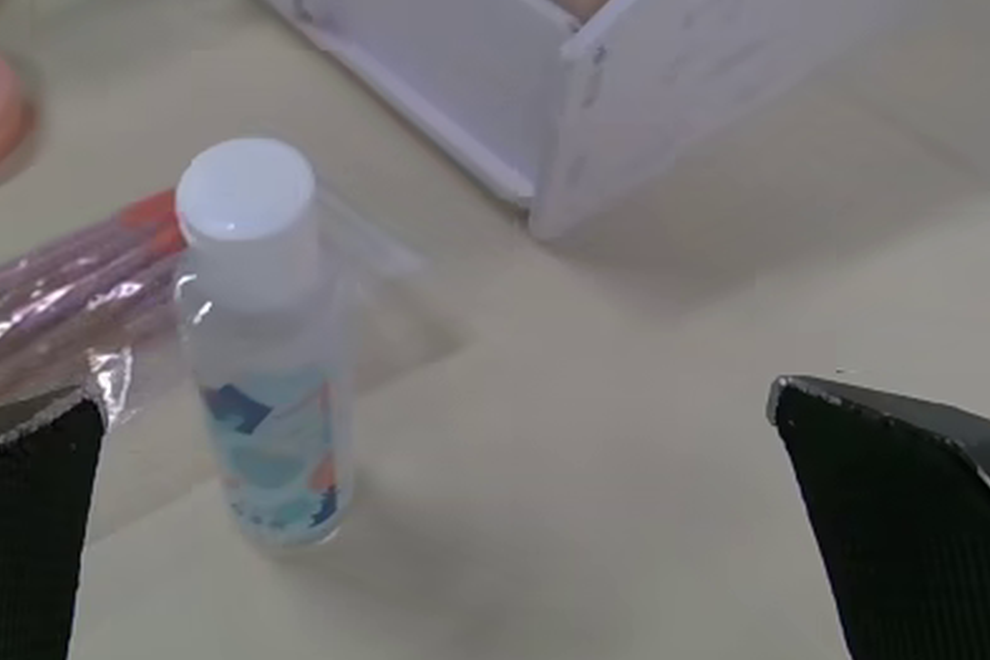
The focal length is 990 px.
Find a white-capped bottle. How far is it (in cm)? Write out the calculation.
Pixel: (265, 331)
Edges: (188, 350), (349, 335)
Span in the image = √((349 - 188)² + (350 - 335)²) = 162 px
Real span ≈ 2.9 cm
Distance = focal length · real span / span in the image = 990 · 2.9 / 162 = 17.7 cm
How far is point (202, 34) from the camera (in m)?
0.35
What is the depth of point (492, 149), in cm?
28.4
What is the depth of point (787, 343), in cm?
26.0
